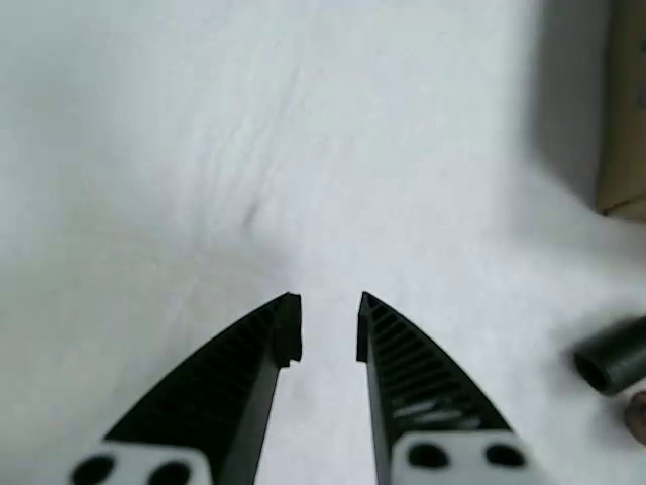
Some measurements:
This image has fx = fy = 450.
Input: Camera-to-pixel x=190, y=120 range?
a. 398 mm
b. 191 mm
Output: b. 191 mm
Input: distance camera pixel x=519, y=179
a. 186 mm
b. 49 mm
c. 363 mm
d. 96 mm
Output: a. 186 mm
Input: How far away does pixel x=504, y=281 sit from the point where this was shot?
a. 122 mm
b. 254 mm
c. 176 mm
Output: c. 176 mm
